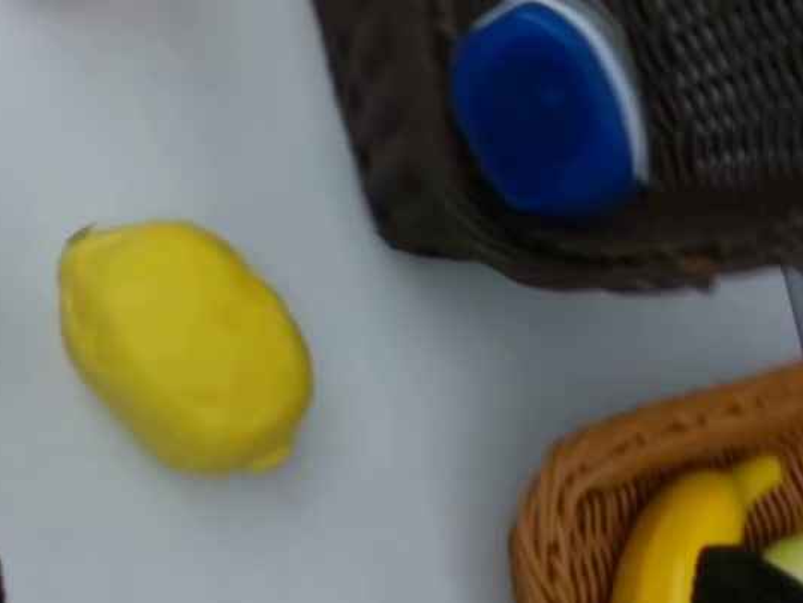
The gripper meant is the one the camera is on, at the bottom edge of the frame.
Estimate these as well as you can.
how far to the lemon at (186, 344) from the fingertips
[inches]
5.5
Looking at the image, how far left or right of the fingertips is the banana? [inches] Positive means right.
5.0
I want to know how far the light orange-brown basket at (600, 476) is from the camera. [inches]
11.6
